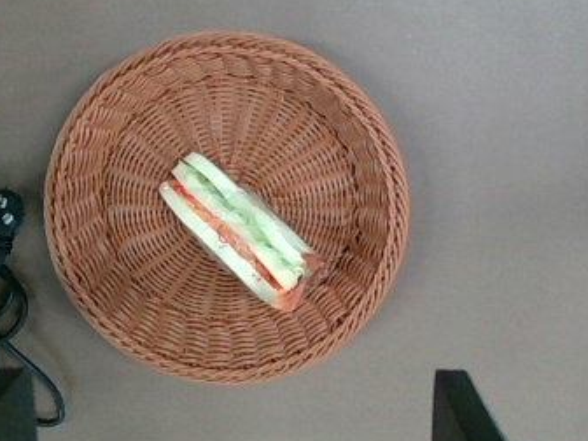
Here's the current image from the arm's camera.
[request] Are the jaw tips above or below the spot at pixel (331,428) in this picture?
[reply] Above
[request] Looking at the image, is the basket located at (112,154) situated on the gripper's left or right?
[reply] Left
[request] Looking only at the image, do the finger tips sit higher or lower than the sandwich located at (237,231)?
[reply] Lower
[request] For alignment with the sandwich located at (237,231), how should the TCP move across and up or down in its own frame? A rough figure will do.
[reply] Left by 3 centimetres; down by 6 centimetres
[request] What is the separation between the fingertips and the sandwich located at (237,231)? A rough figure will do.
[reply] 35 centimetres
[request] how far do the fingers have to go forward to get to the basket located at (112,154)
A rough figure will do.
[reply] 41 centimetres
